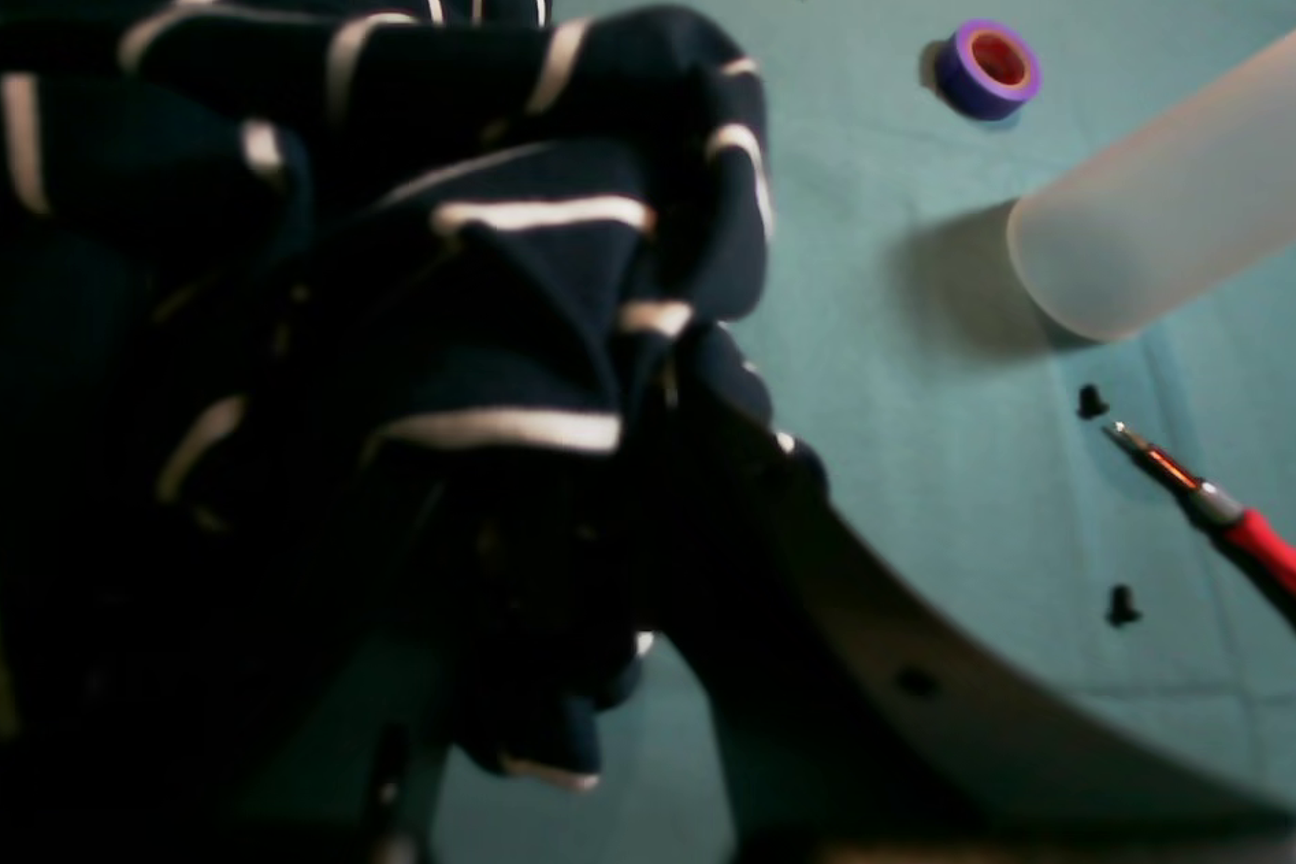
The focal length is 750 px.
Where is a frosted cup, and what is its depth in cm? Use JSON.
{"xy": [1215, 182], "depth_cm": 27.7}
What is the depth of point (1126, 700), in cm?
28.1
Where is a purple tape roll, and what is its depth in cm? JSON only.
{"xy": [987, 62], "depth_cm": 38.3}
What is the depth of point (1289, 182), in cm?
26.2
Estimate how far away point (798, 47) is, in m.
0.351
